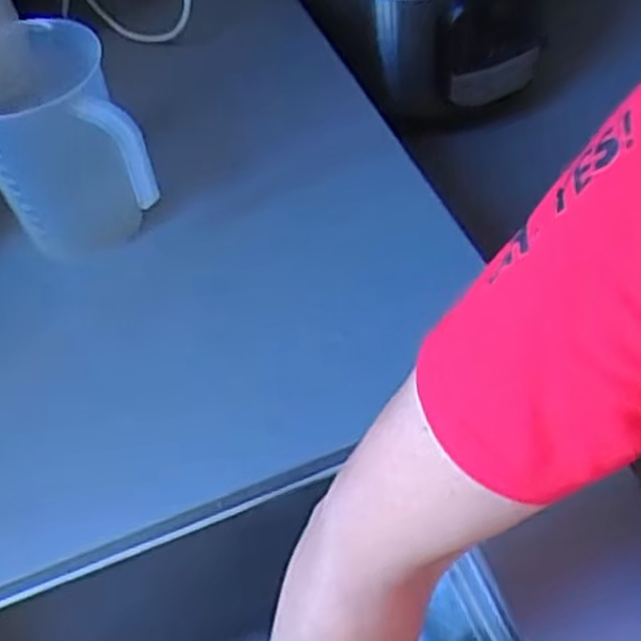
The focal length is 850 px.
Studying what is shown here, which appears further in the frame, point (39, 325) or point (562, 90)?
point (562, 90)

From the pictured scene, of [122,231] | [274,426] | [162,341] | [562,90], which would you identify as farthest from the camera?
[562,90]

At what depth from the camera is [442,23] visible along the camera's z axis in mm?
876

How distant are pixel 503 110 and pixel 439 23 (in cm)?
19.6

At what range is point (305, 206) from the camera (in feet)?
2.62

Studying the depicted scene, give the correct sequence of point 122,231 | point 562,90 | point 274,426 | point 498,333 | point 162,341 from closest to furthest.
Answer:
point 498,333, point 122,231, point 162,341, point 274,426, point 562,90

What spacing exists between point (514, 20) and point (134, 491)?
663 millimetres

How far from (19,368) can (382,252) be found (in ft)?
1.21

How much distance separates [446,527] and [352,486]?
0.05m

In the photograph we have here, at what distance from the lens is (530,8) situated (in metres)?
0.97

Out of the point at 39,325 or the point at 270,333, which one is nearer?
the point at 39,325

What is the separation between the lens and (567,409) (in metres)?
0.30

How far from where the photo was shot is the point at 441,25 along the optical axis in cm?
88.0

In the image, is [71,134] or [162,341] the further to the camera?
[162,341]

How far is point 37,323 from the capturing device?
738 mm

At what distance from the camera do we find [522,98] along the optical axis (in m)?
1.03

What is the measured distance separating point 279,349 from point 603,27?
0.65 m

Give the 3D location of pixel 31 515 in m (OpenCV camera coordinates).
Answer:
(-0.269, 0.181, 0.816)

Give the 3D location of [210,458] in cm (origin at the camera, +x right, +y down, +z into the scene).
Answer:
(-11.1, 13.8, 87.5)

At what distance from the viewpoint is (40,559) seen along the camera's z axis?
0.82 m

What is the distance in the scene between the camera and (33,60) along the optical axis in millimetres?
661

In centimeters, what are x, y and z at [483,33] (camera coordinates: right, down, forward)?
(18.4, -32.3, 94.1)

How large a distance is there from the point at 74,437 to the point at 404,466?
52.5 centimetres
